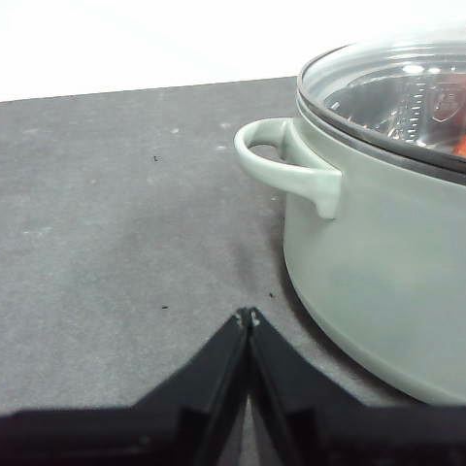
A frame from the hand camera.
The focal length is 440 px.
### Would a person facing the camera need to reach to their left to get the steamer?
Yes

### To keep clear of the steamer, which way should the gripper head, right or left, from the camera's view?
Left

